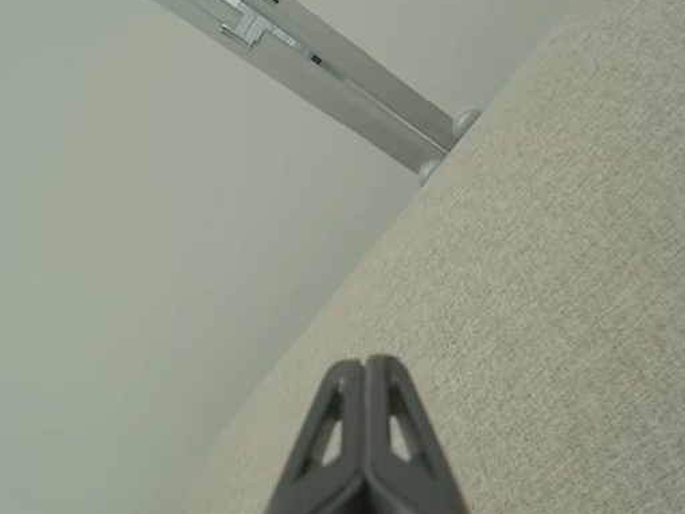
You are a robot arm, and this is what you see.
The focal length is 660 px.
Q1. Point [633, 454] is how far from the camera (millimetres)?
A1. Somewhere near 185 millimetres.

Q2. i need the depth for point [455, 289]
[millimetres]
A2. 309 millimetres, roughly.

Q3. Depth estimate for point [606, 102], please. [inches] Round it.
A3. It's 11 inches away.

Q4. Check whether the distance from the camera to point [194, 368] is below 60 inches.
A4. Yes

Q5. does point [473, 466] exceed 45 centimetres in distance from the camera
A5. No

